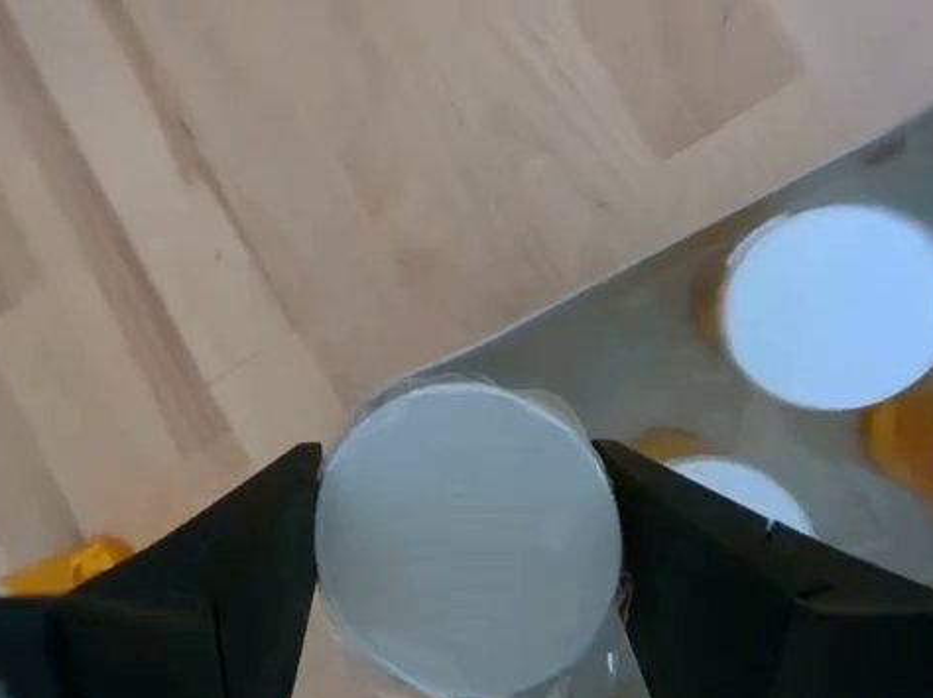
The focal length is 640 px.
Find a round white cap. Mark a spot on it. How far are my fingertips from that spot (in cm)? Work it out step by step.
Where the fingertips would meet: at (452, 465), depth ≈ 10.9 cm
Round white cap: at (845, 291), depth ≈ 13.6 cm
Forward = object depth − fingertip depth = 13.6 − 10.9 = 2.7 cm
Right of the fingertips ≈ 8.8 cm
Down from the fingertips ≈ -3.3 cm
Distance = √(forward² + right² + down²) = √(2.7² + 8.8² + (-3.3)²) = 9.8 cm
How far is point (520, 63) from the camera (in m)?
0.216
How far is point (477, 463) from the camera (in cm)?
9.2
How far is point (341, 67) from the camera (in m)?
0.234
